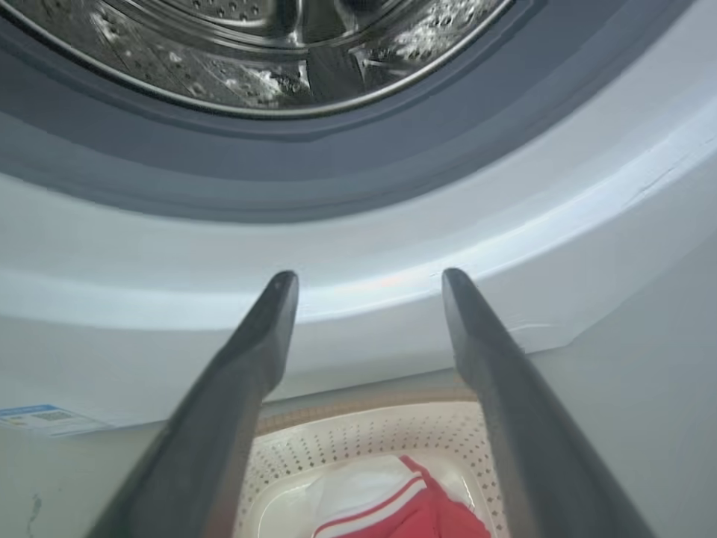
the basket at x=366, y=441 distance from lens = 0.382 meters
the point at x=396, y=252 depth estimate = 0.254 meters
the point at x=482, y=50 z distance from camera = 0.203 meters
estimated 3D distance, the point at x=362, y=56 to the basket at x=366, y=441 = 0.468 meters
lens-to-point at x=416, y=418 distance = 0.348 meters
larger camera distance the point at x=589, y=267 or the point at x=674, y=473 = The point at x=674, y=473
